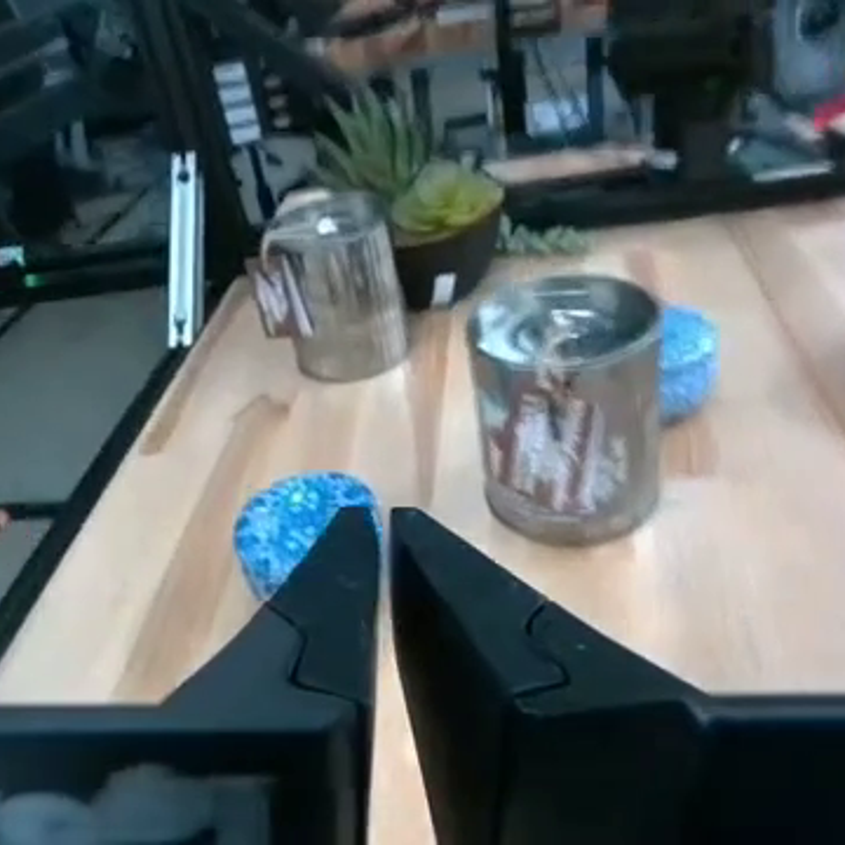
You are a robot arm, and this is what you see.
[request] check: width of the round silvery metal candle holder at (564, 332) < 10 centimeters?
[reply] yes
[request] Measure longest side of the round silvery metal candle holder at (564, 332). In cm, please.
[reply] 11.1 centimeters
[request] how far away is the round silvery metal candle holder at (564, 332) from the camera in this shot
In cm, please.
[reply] 30.2 centimeters
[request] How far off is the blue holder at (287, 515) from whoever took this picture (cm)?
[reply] 31.6 centimeters
